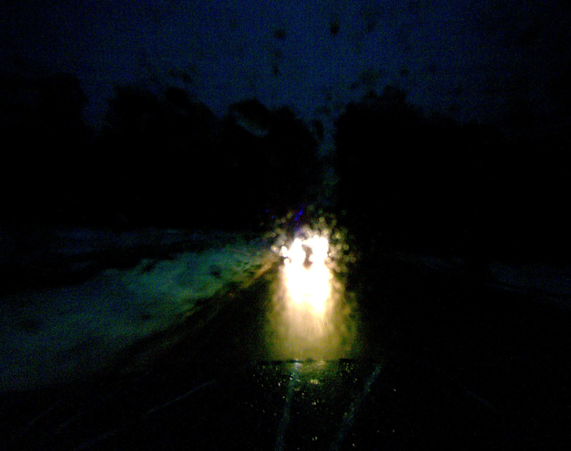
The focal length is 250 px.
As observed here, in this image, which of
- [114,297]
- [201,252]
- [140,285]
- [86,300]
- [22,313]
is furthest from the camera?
[201,252]

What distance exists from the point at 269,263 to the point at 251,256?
999 millimetres

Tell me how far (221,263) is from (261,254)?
17.0 ft

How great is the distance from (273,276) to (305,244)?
618 cm

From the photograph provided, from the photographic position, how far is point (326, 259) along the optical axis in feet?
51.0

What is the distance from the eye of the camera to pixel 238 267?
9439 mm

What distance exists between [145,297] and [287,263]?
9.74 meters

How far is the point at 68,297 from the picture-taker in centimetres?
399

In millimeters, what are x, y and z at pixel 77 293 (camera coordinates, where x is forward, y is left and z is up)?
(4141, 3346, -1096)

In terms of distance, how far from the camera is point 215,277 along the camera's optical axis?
23.4 ft

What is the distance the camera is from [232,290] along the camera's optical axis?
22.3 feet

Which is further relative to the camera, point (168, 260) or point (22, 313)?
point (168, 260)

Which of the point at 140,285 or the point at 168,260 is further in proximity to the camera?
the point at 168,260

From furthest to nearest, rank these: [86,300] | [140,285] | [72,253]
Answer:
[72,253], [140,285], [86,300]

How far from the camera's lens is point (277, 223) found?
49912 mm

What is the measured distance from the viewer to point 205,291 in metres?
6.04

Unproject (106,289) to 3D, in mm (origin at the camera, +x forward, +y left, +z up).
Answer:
(4486, 3134, -1137)

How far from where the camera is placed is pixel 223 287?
674 centimetres

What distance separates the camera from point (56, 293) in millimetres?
3935

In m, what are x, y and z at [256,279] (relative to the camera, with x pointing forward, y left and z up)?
(8.91, 1.03, -1.94)

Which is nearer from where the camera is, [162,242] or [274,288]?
[274,288]

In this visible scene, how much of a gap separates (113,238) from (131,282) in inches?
283

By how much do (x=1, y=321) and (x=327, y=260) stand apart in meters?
12.7
